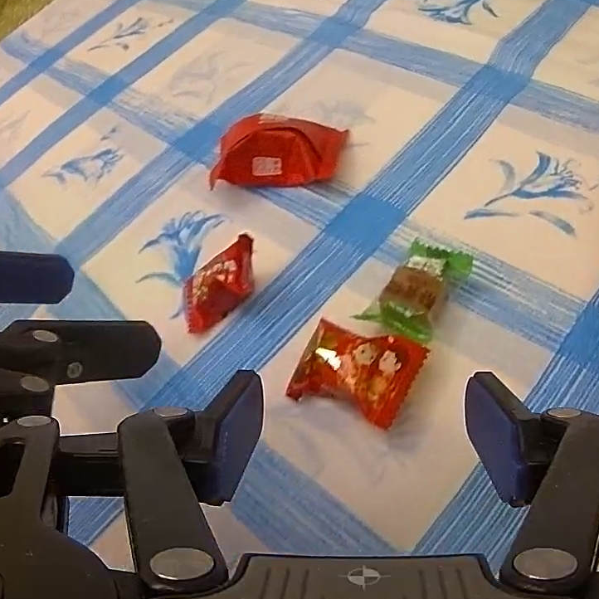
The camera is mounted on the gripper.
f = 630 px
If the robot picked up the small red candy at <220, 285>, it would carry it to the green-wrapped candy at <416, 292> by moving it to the right in the frame.
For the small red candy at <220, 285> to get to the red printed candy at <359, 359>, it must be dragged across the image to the right.
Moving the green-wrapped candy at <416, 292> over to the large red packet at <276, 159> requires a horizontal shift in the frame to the left.
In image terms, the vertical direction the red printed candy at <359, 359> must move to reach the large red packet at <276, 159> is up.
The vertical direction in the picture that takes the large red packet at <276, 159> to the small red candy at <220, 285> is down.
